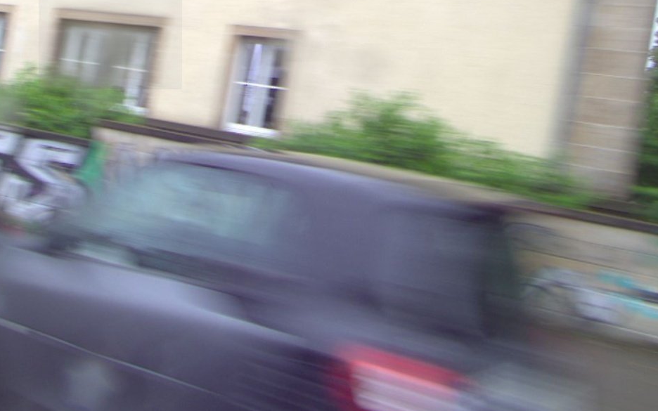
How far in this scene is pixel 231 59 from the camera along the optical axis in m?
13.2

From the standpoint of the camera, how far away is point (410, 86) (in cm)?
1189

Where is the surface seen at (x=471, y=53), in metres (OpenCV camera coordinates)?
(2.27, -2.40, 11.51)

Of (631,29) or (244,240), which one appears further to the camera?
(631,29)

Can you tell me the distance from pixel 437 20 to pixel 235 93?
4.08 metres

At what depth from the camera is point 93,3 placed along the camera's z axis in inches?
569

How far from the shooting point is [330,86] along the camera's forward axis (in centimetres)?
1241

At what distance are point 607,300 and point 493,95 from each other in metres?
4.42

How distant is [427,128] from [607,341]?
3.33 m

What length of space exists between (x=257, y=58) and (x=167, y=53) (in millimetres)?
2202

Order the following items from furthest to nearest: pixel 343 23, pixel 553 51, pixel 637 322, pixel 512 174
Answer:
pixel 343 23 → pixel 553 51 → pixel 512 174 → pixel 637 322

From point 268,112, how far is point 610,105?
25.1 feet

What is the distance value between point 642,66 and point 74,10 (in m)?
11.1

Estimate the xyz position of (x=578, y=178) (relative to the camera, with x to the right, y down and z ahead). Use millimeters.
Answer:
(3170, -353, 9456)

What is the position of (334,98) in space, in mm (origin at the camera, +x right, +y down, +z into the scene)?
(66, -1840, 12393)

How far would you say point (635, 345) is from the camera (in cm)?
780

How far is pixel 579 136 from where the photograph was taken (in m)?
10.9

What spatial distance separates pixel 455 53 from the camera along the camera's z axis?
456 inches

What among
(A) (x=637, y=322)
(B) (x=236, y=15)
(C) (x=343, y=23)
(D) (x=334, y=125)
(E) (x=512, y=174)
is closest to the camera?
(A) (x=637, y=322)

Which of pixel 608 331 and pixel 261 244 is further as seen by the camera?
pixel 608 331

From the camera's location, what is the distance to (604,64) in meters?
10.8

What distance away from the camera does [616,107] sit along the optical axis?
10.7 metres
